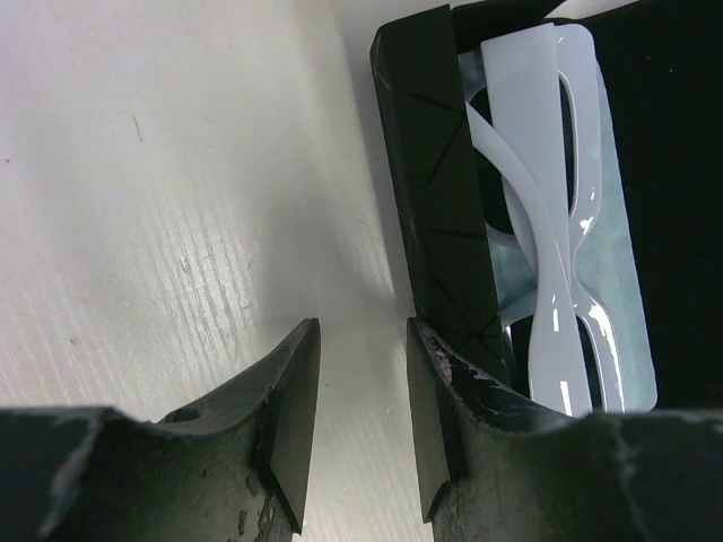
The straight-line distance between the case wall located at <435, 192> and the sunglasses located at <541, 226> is 3.3cm.
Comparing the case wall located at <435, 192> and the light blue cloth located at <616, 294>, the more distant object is the light blue cloth.
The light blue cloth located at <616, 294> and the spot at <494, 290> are 6.6cm apart.
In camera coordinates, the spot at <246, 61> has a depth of 13.1cm.
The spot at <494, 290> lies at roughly 12.1cm from the camera.
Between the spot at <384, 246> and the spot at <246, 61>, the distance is 7.1cm.
